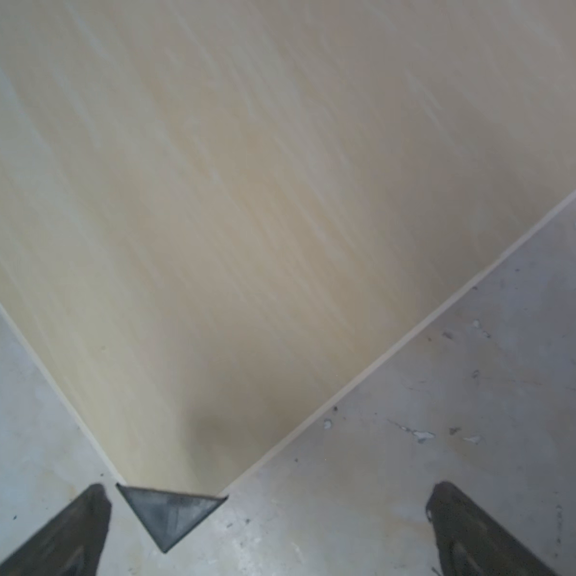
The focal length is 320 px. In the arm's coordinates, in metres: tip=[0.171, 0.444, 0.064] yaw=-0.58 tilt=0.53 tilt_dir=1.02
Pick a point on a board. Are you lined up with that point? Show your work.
Board: pixel (222, 186)
Spot straight below the gripper: (276, 435)
Offset right in the picture: about -0.026 m
Offset up in the picture: about 0.103 m
Picture right, in the arm's axes = (cos(yaw), sin(yaw)) = (cos(-0.58), sin(-0.58)) = (0.836, -0.548)
Picture up, in the arm's axes = (-sin(yaw), cos(yaw)) = (0.548, 0.836)
Move = offset right * picture right + offset up * picture up = -0.026 * (0.836, -0.548) + 0.103 * (0.548, 0.836) = (0.035, 0.100) m
New position = tip + move = (0.171, 0.444) + (0.035, 0.100) = (0.206, 0.544) m
Distance to move = sqrt(0.035^2 + 0.100^2) = 0.106 m
Lined up (within 0.02 m)? 0.106 >= 0.02, so no
